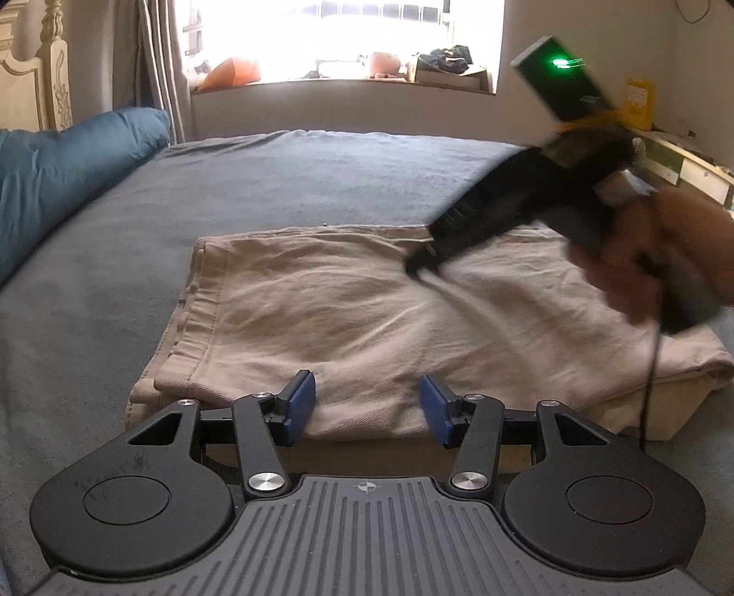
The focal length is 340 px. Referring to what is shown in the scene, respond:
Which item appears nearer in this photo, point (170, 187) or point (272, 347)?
point (272, 347)

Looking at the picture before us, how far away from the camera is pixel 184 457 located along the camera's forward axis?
2.47 inches

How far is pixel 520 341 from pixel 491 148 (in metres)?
0.687

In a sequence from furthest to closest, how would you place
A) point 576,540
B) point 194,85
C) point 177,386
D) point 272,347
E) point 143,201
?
point 194,85
point 143,201
point 272,347
point 177,386
point 576,540

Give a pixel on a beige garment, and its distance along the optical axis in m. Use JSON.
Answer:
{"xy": [344, 298], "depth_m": 0.205}

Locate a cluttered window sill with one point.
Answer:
[343,80]

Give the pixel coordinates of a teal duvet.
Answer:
(69, 174)

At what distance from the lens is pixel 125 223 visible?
1.133ft

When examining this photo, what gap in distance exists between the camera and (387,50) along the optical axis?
158.8cm

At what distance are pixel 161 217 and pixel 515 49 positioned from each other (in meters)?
1.537

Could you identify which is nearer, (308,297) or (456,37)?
(308,297)

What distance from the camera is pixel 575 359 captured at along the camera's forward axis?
0.570ft

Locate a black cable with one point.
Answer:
(652, 367)

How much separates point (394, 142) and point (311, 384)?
0.657 m

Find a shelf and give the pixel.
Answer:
[688, 161]

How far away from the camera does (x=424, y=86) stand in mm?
1228

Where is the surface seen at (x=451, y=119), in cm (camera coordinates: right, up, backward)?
(35.7, 77.8, -130.4)

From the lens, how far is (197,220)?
0.345 meters

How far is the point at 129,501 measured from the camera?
1.79 inches

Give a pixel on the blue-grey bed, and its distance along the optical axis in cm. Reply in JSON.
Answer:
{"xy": [321, 184], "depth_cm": 43.4}

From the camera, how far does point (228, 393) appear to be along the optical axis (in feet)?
0.420

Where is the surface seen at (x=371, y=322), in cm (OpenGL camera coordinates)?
(0.1, -1.2, -19.0)

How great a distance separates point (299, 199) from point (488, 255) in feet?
0.771
